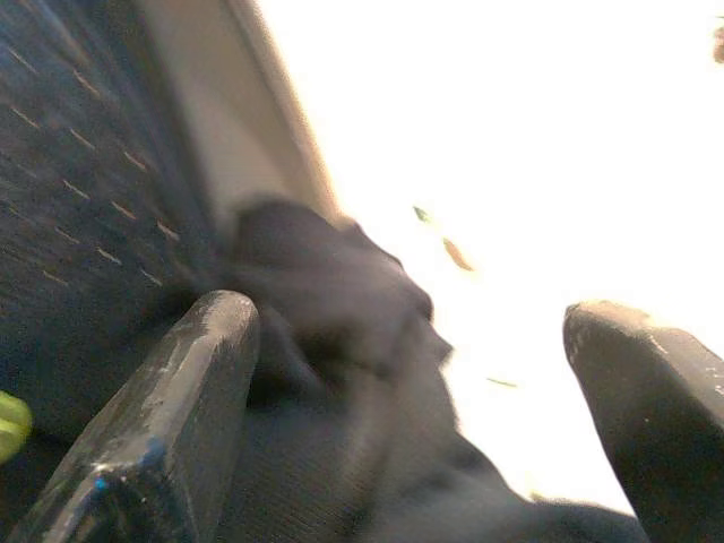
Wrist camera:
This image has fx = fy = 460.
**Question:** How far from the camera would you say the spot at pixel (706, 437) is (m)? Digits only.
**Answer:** 0.063

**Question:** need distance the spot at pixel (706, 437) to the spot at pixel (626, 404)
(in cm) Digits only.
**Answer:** 1.6

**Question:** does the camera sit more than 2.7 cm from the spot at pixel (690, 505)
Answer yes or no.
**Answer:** Yes.

